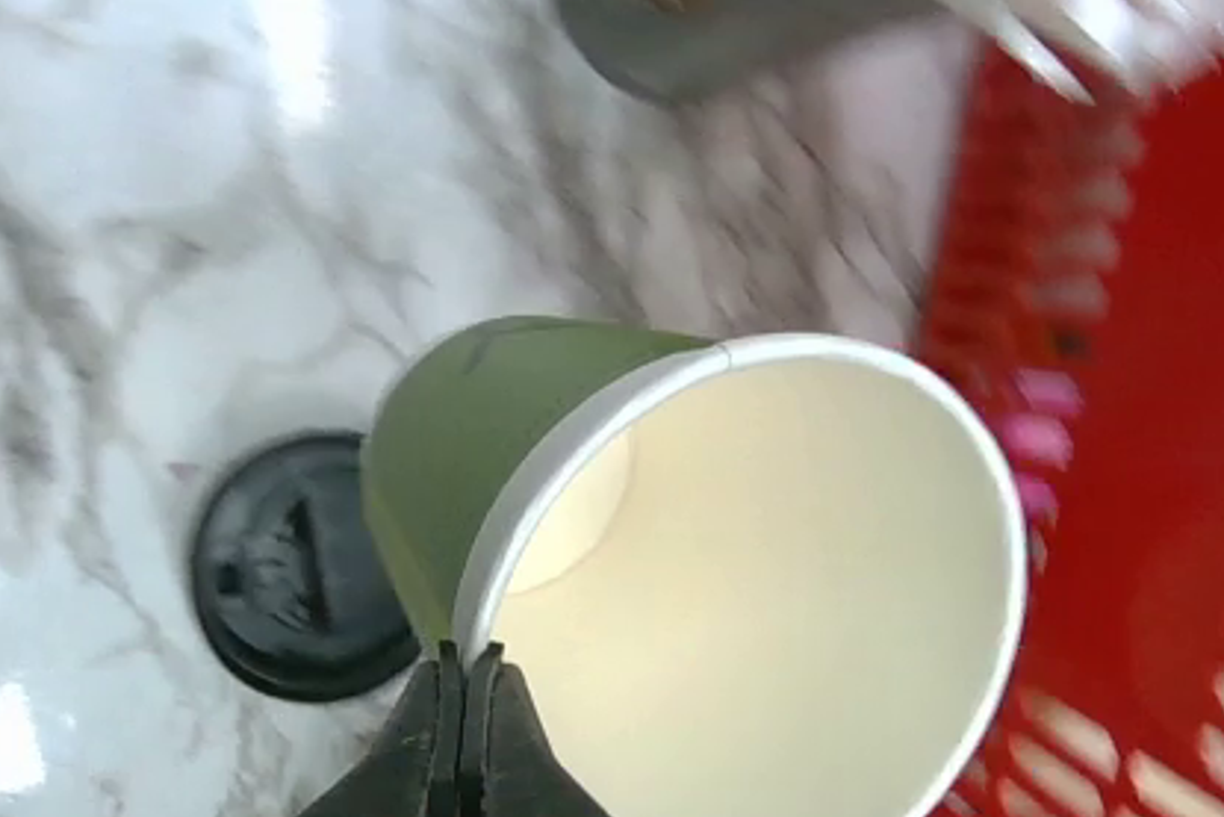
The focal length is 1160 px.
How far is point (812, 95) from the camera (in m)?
0.419
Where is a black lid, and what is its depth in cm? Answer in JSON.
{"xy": [293, 597], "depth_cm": 38.8}
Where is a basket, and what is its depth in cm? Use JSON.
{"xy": [1193, 296], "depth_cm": 30.2}
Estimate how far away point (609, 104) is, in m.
0.400
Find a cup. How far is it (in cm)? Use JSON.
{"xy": [738, 553], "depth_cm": 21.2}
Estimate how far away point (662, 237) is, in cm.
41.4
